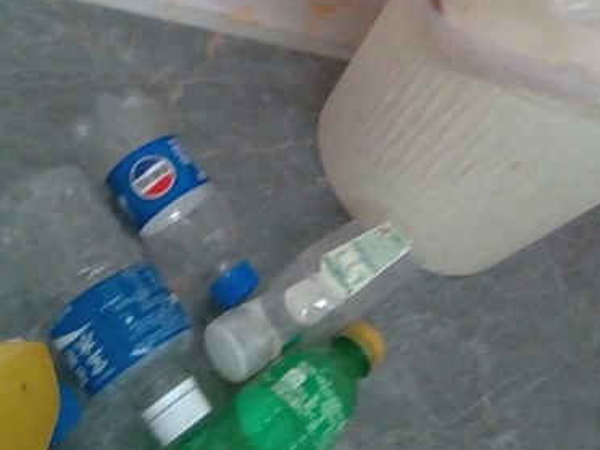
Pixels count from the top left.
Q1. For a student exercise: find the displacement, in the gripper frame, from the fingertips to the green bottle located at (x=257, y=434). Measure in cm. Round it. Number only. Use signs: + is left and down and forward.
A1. [+6, +22, +17]

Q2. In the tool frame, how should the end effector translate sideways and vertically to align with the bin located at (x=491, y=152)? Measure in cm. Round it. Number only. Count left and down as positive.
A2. [-8, +12]

